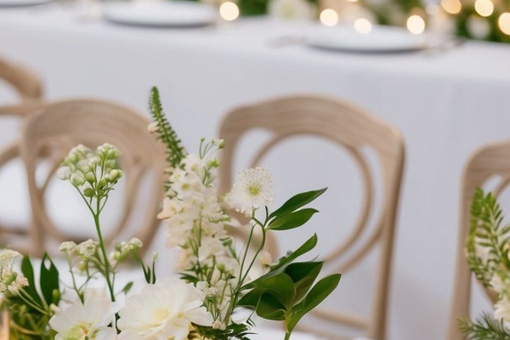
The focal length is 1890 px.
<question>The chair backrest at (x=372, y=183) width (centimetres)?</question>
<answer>42.3 centimetres</answer>
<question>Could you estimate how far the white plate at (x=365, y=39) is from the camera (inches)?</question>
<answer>141.6 inches</answer>
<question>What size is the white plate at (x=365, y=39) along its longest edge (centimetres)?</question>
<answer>23.5 centimetres</answer>
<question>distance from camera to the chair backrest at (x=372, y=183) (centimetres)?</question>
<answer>321.0 centimetres</answer>
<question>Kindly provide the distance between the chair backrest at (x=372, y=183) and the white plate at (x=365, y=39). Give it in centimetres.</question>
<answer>48.6 centimetres</answer>
